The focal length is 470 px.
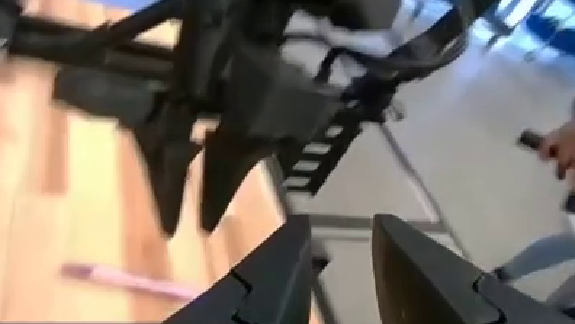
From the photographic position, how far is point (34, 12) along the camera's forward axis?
623 mm

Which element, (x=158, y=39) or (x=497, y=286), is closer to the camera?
(x=497, y=286)

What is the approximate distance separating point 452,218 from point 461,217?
0.087m

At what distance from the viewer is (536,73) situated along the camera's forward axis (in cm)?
507.3

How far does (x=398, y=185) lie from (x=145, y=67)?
2.036m

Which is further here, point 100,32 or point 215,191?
point 100,32

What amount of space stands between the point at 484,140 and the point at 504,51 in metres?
2.173

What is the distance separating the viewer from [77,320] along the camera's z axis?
37.0cm

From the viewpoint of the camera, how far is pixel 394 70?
751 millimetres

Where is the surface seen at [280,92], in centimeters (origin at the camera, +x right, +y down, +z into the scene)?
(-0.3, -3.8, 25.5)

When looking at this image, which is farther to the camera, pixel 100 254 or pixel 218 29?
pixel 100 254

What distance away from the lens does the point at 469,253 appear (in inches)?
91.16

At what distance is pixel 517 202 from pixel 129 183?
2950 millimetres

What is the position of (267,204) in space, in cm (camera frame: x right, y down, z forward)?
(-2.3, 5.0, 56.6)

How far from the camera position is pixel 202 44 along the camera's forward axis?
0.271 m

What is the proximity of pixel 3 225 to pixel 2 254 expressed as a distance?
1.19 inches

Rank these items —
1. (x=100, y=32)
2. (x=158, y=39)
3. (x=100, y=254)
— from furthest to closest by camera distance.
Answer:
(x=158, y=39)
(x=100, y=32)
(x=100, y=254)

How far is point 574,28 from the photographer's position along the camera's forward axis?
476.4cm

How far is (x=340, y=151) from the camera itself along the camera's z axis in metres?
0.847

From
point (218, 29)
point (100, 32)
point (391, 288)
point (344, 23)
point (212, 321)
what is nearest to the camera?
point (212, 321)

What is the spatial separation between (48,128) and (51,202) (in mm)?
104

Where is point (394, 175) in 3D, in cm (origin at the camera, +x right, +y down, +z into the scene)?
(58.7, 7.1, 256.4)

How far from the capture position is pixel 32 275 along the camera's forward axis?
0.381 meters
